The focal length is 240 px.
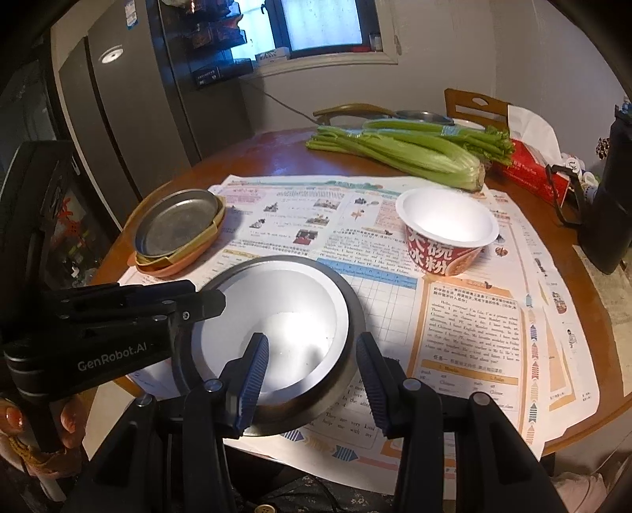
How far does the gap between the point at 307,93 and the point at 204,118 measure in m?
0.62

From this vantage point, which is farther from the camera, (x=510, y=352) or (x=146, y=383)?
(x=146, y=383)

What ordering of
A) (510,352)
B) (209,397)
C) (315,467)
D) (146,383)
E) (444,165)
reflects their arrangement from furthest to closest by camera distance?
(444,165) > (146,383) > (510,352) > (315,467) > (209,397)

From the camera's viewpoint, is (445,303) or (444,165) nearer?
(445,303)

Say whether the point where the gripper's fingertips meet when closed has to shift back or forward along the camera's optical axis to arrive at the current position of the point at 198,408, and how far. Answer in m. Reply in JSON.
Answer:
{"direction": "back", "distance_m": 0.067}

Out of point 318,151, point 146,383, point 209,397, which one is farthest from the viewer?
point 318,151

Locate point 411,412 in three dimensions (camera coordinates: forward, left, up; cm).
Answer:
(6.4, -3.1, -4.4)

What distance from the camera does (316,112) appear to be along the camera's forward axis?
1171 mm

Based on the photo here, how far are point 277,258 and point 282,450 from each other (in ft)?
0.48

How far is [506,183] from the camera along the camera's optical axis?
33.7 centimetres

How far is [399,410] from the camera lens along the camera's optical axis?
0.07m

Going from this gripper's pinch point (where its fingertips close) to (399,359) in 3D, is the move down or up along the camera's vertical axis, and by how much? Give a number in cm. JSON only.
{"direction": "down", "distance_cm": 2.8}

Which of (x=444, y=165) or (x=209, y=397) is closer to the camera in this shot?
(x=209, y=397)

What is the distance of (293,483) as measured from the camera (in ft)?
0.70

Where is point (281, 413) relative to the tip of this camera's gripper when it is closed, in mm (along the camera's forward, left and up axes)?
(-15, 18, -37)

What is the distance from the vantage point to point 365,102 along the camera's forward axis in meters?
1.10

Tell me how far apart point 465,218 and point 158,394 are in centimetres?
35.8

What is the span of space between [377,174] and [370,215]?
5.59 inches

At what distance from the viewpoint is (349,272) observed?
0.781 ft

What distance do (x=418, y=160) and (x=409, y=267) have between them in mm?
226

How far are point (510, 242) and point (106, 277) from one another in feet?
2.06

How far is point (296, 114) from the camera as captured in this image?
48.35 inches

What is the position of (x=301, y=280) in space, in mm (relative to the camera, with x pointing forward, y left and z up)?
(180, 9, -3)

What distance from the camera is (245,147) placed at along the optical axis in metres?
0.64

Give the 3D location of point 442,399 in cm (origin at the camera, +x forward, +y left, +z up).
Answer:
(6.9, -4.6, -4.4)

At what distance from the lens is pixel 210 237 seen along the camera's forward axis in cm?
27.6

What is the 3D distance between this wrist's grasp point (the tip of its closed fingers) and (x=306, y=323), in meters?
0.06
